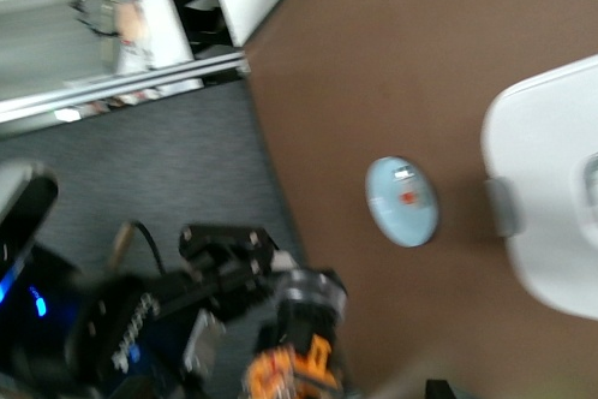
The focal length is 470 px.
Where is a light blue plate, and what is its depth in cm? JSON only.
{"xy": [400, 195], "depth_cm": 89.2}
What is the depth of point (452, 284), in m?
0.883
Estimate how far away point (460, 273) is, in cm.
84.9
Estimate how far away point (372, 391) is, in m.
1.418
